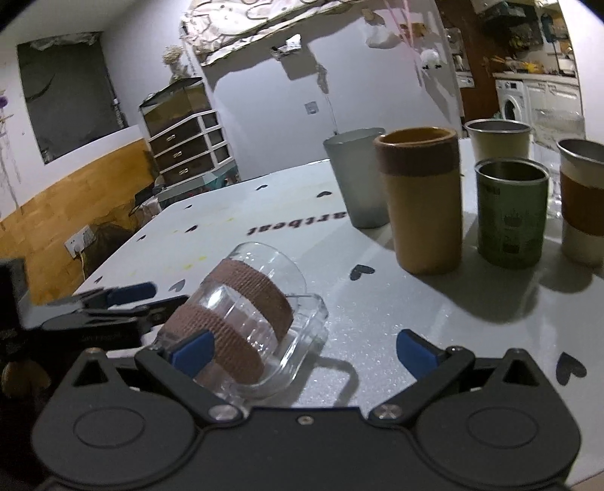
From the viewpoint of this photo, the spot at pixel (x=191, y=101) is 1024 mm away.
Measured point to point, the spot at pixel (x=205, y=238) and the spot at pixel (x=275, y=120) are 931 mm apart.
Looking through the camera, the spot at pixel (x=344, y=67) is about 966 mm away.
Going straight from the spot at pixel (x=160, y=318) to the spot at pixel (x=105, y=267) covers 539 mm.
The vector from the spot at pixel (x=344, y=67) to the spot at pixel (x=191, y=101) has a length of 680 mm.
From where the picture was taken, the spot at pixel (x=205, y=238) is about 470 mm away.
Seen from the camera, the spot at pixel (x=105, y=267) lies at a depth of 557 mm.
